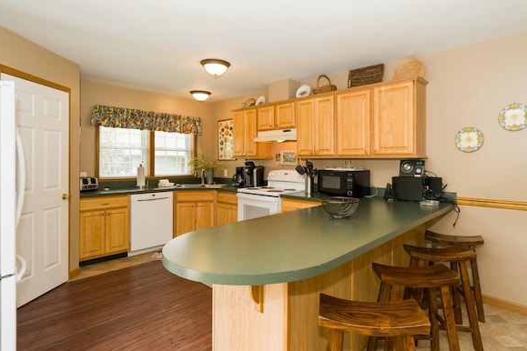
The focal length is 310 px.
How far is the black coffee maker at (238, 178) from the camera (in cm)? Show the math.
Edge pixels: (238, 166), (238, 187)
Real size ~ 34.4 cm
Apparent size = 187 - 166 = 21 px
Distance = focal length * real size / apparent size = 310 * 34.4 / 21 = 507.8 cm
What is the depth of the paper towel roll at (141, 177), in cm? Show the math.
Edge pixels: (141, 164), (141, 188)
Real size ~ 37.2 cm
Apparent size = 188 - 164 = 24 px
Distance = focal length * real size / apparent size = 310 * 37.2 / 24 = 480.5 cm
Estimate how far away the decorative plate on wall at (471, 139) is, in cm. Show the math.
Edge pixels: (454, 139), (484, 139)
Real size ~ 28.9 cm
Apparent size = 484 - 454 = 30 px
Distance = focal length * real size / apparent size = 310 * 28.9 / 30 = 298.6 cm
